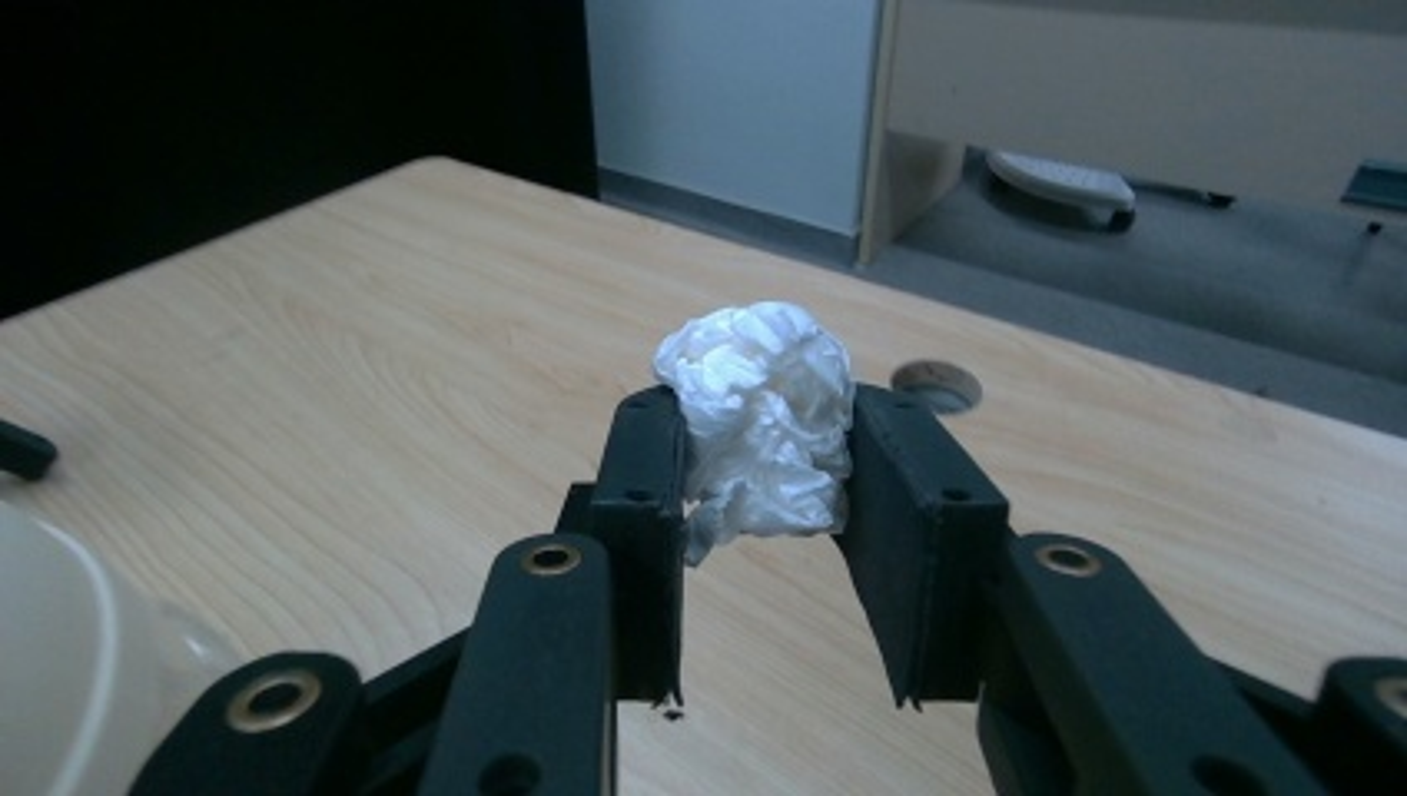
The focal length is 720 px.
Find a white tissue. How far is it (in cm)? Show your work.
Location: (754, 366)
Edges: (742, 309), (780, 532)
Span in pixels = sqrt((780 - 742)^2 + (532 - 309)^2) = 226 px
Physical span: about 3.2 cm
Depth = focal length * physical span / span in pixels = 720 * 3.2 / 226 = 10.2 cm
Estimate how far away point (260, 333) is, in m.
0.471
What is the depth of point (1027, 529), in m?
0.317
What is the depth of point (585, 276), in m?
0.509
